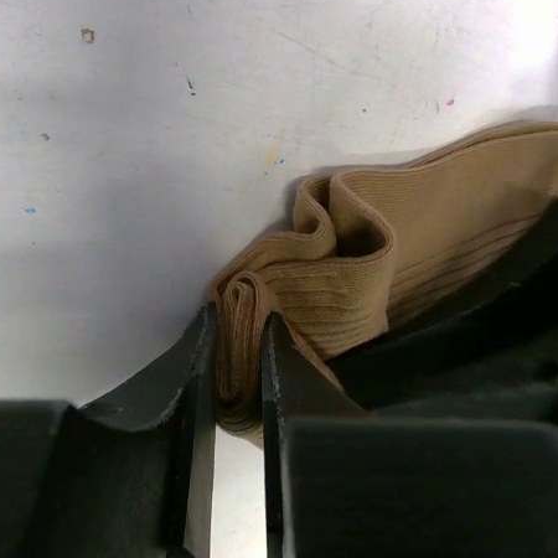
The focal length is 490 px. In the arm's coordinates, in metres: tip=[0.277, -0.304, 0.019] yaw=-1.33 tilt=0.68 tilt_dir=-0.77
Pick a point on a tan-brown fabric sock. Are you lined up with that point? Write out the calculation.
Tan-brown fabric sock: pixel (385, 241)
Going straight down, the gripper lands at: (227, 304)
Gap right in the image ≈ 0.042 m
Gap up in the image ≈ 0.022 m
Image right, in the arm's axes = (cos(yaw), sin(yaw)) = (cos(-1.33), sin(-1.33)) = (0.238, -0.971)
Image up, in the arm's axes = (-sin(yaw), cos(yaw)) = (0.971, 0.238)
Move = gap right * image right + gap up * image up = 0.042 * (0.238, -0.971) + 0.022 * (0.971, 0.238) = (0.031, -0.036) m
Target = tip + move = (0.277, -0.304) + (0.031, -0.036) = (0.308, -0.340) m
Distance to move = sqrt(0.031^2 + (-0.036)^2) = 0.048 m
Lined up (within 0.02 m)? 0.048 >= 0.02, so no
